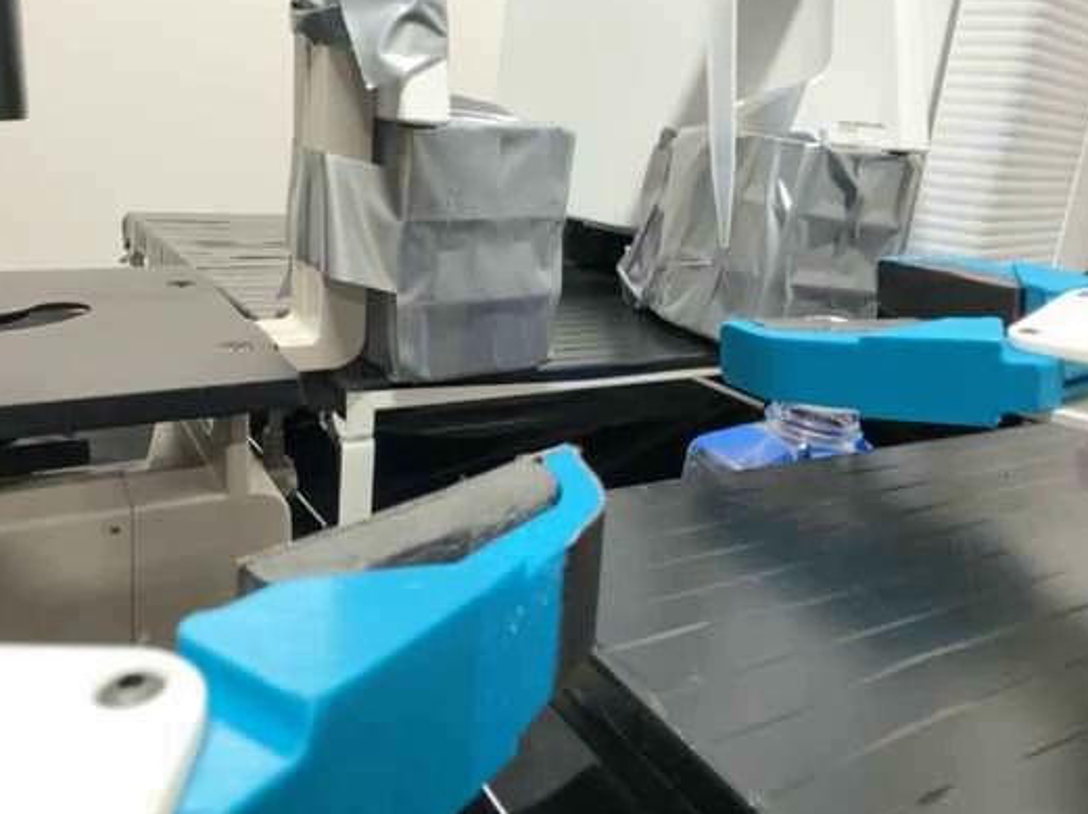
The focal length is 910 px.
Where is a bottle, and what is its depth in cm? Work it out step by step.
Pixel: (794, 433)
Opposite edges: (690, 446), (859, 422)
Size in pixels = sqrt((859 - 690)**2 + (446 - 422)**2) = 171 px
Real size ~ 7.1 cm
Distance = focal length * real size / size in pixels = 910 * 7.1 / 171 = 37.8 cm
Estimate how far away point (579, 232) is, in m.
0.718
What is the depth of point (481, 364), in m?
0.407
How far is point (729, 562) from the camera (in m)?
0.267
